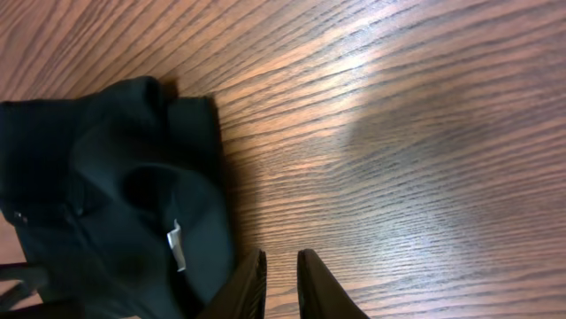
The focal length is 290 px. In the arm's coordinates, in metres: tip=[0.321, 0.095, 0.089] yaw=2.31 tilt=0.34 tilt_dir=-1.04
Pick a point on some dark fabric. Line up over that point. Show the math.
Dark fabric: pixel (112, 150)
Where the gripper would land: (332, 161)
Error right in the picture ≈ -0.147 m
Error up in the picture ≈ 0.001 m
Picture right, in the arm's axes = (cos(yaw), sin(yaw)) = (cos(2.31), sin(2.31)) = (-0.674, 0.739)
Picture up, in the arm's axes = (-sin(yaw), cos(yaw)) = (-0.739, -0.674)
Move = error right · picture right + error up · picture up = -0.147 · (-0.674, 0.739) + 0.001 · (-0.739, -0.674) = (0.098, -0.109) m
New position = tip + move = (0.321, 0.095) + (0.098, -0.109) = (0.419, -0.014) m
Distance to move = √(0.098² + (-0.109)²) = 0.147 m
Already lined up (within 0.02 m)? 0.147 ≥ 0.02, so no
